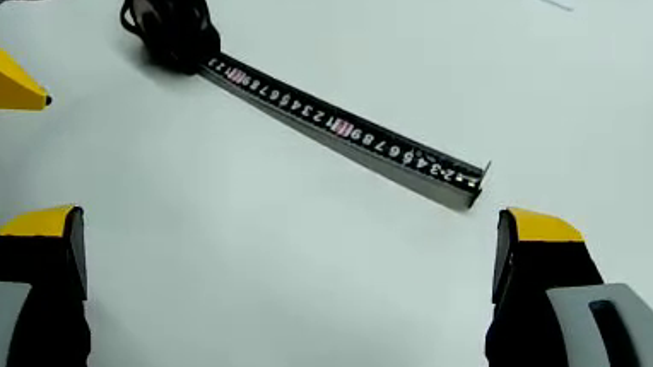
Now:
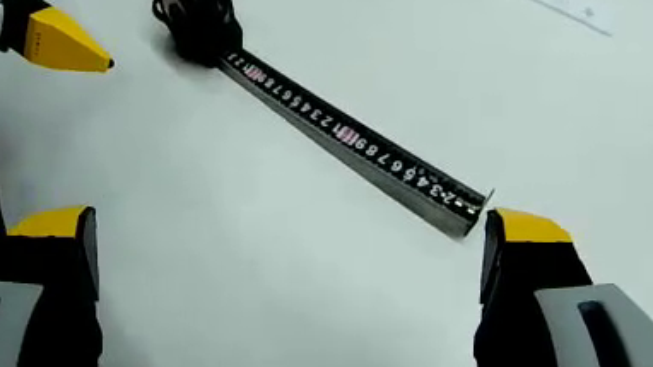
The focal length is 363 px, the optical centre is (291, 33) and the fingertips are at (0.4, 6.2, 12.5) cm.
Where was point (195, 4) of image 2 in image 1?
[171, 12]
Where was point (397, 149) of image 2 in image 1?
[392, 135]
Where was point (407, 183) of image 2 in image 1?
[407, 166]
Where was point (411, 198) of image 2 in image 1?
[412, 180]
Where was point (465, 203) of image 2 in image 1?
[465, 177]
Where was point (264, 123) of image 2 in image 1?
[251, 124]
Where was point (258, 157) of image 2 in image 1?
[247, 158]
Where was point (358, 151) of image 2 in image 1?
[354, 141]
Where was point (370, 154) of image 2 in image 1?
[366, 143]
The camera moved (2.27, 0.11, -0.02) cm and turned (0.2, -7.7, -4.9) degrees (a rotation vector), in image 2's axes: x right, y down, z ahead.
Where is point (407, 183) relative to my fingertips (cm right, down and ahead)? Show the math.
In image 1: (407, 166)
Lens distortion: large, but it mostly cancels out here
Corrected for the turn = (407, 166) rotated by (-0.2, 7.7, 4.9) degrees = (451, 187)
Shift in x = 451 - 407 = 44 px
Pixels from centre = 451 - 291 = 160 px
Depth = (focal length * move right - pixels from centre * move ahead) / shift = (363 * 2.27 - 160 * (-0.02)) / 44 = (824.01 - (-3.2)) / 44 = 827.21 / 44 = 18.8 cm
Right of the camera ≈ 6.7 cm
Down from the camera ≈ 8.6 cm
Offset = (right, down, depth) - fingertips = (6.7, 8.6, 18.8) - (0.4, 6.2, 12.5) = (6.3, 2.4, 6.3) cm
Between the fingers? no
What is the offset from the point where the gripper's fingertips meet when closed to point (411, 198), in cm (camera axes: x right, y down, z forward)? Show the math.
In image 1: (412, 180)
Lens distortion: large, but it mostly cancels out here
Corrected for the turn = (412, 180) rotated by (-0.2, 7.7, 4.9) degrees = (455, 202)
Shift in x = 455 - 411 = 44 px
Pixels from centre = 455 - 291 = 164 px
Depth = (focal length * move right - pixels from centre * move ahead) / shift = (363 * 2.27 - 164 * (-0.02)) / 44 = (824.01 - (-3.28)) / 44 = 827.29 / 44 = 18.8 cm
Right of the camera ≈ 7.0 cm
Down from the camera ≈ 9.6 cm
Offset = (right, down, depth) - fingertips = (7.0, 9.6, 18.8) - (0.4, 6.2, 12.5) = (6.6, 3.4, 6.3) cm
Between the fingers? no
